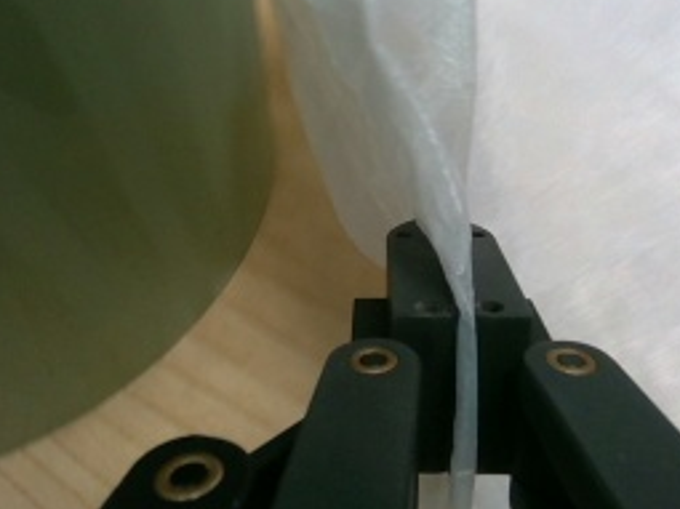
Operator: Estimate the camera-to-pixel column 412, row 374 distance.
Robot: ~6.9 centimeters
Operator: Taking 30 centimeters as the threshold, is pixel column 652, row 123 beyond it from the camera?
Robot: no
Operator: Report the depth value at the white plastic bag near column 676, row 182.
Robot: ~15.0 centimeters
